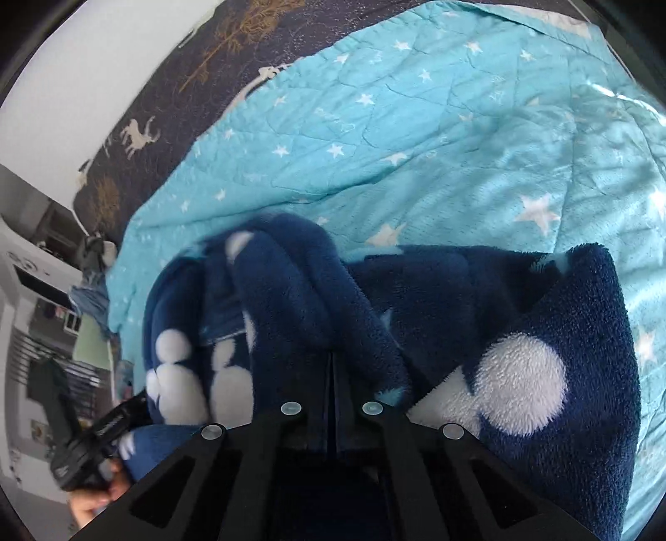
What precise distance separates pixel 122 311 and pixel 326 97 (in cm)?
86.3

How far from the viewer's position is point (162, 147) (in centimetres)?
52.5

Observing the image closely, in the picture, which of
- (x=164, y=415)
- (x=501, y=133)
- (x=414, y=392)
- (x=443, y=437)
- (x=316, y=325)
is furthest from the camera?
(x=501, y=133)

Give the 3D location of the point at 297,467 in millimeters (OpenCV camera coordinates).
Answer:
(-11, 53, 65)

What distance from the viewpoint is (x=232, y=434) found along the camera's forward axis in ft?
0.214

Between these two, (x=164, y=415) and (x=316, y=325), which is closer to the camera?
(x=316, y=325)

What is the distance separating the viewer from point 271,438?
61 mm

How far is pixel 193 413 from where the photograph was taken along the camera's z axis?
13.9cm

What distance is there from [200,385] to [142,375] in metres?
0.267

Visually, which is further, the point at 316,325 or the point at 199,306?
the point at 199,306

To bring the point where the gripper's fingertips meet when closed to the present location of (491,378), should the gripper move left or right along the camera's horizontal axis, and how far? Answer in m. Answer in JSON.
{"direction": "right", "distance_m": 0.052}

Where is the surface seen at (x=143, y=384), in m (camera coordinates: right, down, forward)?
(-0.282, 0.135, 0.284)

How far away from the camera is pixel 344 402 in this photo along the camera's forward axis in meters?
0.080

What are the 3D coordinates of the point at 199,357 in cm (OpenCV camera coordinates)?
(-9.8, 4.7, 16.5)

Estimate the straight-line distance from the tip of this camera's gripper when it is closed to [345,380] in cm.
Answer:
4.0

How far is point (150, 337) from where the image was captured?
167 mm

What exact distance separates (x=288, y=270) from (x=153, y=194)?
29.47 inches

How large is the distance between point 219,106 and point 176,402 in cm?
58.3

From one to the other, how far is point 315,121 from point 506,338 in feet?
1.127

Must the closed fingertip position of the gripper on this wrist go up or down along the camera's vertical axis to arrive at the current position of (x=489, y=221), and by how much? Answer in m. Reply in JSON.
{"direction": "up", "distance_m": 0.075}

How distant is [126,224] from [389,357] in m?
1.034

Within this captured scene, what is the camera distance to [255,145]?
33.6cm

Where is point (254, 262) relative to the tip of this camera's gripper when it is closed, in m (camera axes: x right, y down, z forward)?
(-0.046, -0.053, 0.008)

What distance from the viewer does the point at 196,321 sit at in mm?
173

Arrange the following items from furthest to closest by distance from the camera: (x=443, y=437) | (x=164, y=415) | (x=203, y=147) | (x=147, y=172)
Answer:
(x=147, y=172) > (x=203, y=147) > (x=164, y=415) > (x=443, y=437)

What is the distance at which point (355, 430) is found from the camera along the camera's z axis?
0.069 metres

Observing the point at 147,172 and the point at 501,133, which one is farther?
the point at 147,172
